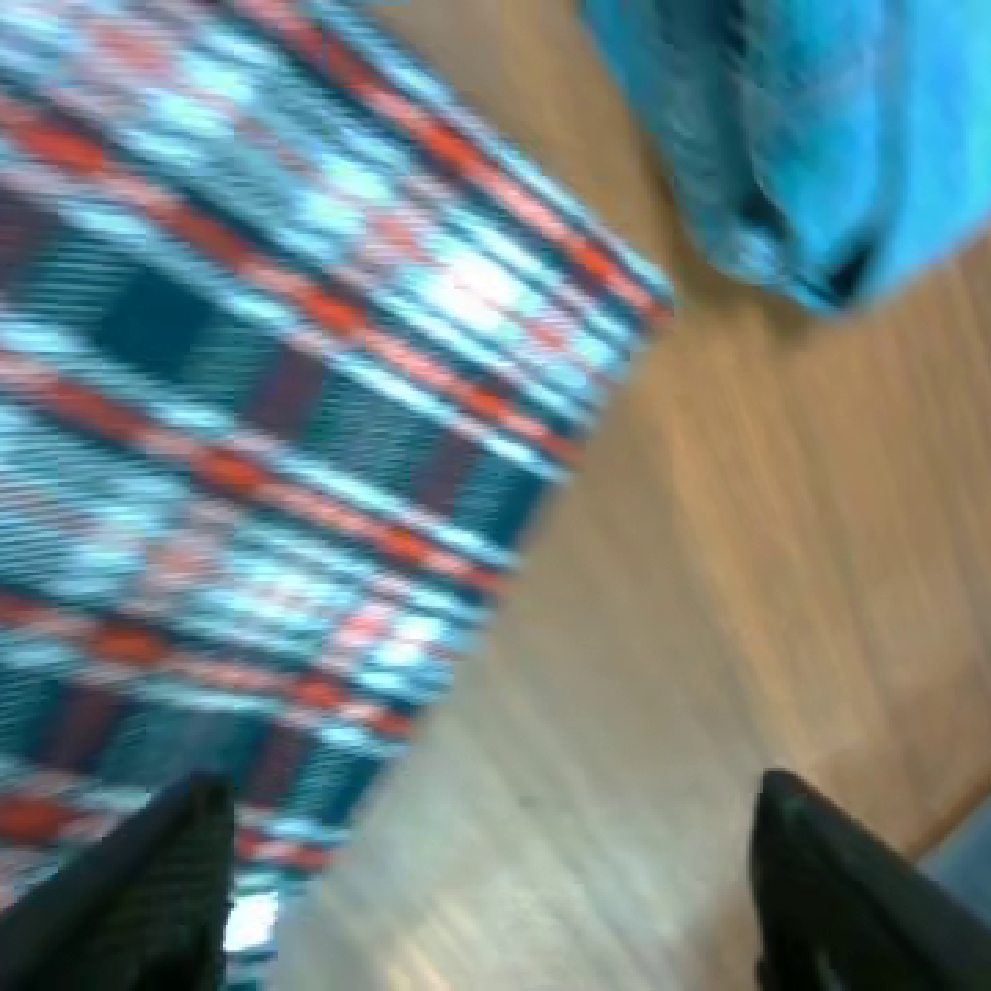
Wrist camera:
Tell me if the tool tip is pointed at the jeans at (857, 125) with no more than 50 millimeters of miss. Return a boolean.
false

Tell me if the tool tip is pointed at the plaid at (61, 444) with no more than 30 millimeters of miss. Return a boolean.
false

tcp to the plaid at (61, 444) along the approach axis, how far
6.8 centimeters in the pointing direction.

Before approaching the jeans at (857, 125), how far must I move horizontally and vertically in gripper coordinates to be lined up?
It's 8.3 centimeters to the right and 5.9 centimeters up in the gripper's frame.

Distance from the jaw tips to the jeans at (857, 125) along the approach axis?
15.2 centimeters in the pointing direction.

